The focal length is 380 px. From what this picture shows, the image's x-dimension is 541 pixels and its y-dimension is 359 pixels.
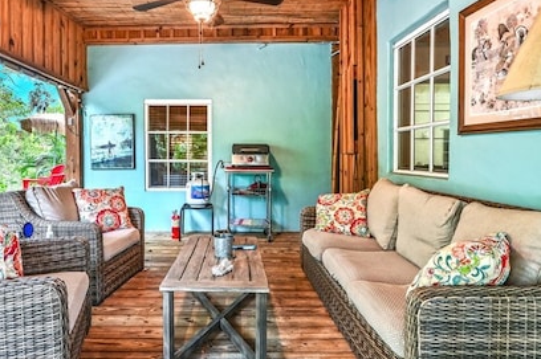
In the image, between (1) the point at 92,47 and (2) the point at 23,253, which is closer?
(2) the point at 23,253

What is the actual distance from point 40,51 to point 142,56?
1.60m

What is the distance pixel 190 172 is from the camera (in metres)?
5.52

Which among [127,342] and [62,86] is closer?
[127,342]

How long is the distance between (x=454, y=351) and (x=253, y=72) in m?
4.59

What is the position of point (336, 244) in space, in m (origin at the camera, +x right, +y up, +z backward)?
(0.50, -0.51, -3.11)

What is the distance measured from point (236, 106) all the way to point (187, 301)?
3236 mm

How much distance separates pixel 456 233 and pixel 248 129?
12.1 ft

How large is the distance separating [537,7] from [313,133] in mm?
3575

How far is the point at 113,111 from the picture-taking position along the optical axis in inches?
208

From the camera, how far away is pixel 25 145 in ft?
18.1

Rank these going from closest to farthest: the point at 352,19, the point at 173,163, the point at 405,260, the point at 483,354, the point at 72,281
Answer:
the point at 483,354
the point at 72,281
the point at 405,260
the point at 352,19
the point at 173,163

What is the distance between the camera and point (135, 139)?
535 centimetres

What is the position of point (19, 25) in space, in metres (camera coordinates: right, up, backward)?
(-2.53, 1.55, -3.42)

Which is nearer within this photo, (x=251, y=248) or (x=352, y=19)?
(x=251, y=248)

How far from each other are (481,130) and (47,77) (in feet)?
14.3

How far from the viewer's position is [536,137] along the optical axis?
85.9 inches

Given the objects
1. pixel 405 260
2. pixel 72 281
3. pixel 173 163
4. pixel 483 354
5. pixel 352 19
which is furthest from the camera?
pixel 173 163

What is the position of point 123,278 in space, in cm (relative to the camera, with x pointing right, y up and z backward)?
(-132, -88, -323)

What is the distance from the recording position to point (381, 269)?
2.49 meters

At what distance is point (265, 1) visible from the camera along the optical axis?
3.02 metres

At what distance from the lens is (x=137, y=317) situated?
8.67ft

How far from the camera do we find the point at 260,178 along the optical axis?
554 centimetres
